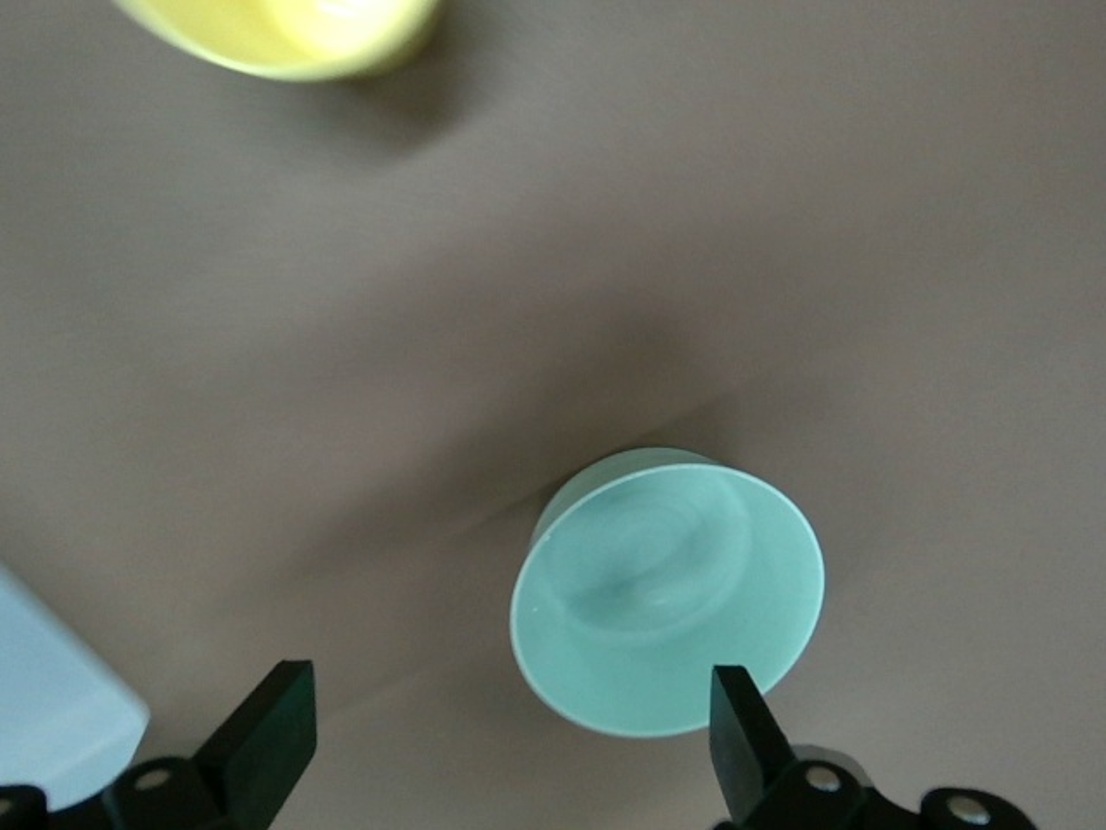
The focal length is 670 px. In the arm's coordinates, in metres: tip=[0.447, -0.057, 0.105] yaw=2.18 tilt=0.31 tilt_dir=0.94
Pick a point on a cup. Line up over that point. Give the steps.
Cup: at (669, 569)
Going straight down, the gripper lands at: (501, 471)
Offset right in the image ≈ 0.071 m
Offset up in the image ≈ -0.052 m
Image right, in the arm's axes = (cos(yaw), sin(yaw)) = (cos(2.18), sin(2.18)) = (-0.572, 0.820)
Image up, in the arm's axes = (-sin(yaw), cos(yaw)) = (-0.820, -0.572)
Move = offset right · image right + offset up · image up = 0.071 · (-0.572, 0.820) + (-0.052) · (-0.820, -0.572) = (0.002, 0.088) m
Goal = tip + move = (0.447, -0.057) + (0.002, 0.088) = (0.449, 0.031) m
Distance to move = √(0.002² + 0.088²) = 0.088 m
Lined up to begin with (within 0.02 m)? 0.088 ≥ 0.02, so no
